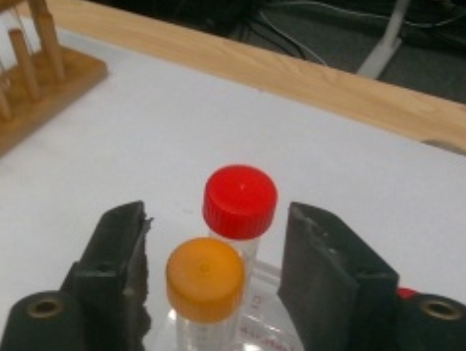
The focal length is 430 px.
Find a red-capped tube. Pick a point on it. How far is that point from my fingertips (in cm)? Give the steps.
Where the fingertips would meet: at (207, 240), depth ≈ 11.2 cm
Red-capped tube: at (239, 202), depth ≈ 11.8 cm
Forward = object depth − fingertip depth = 11.8 − 11.2 = 0.6 cm
Right of the fingertips ≈ 0.9 cm
Down from the fingertips ≈ -1.0 cm
Straight-line distance = √(forward² + right² + down²) = √(0.6² + 0.9² + (-1.0)²) = 1.5 cm
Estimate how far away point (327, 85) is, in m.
0.400
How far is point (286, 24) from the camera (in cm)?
168.3
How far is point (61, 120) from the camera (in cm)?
34.6
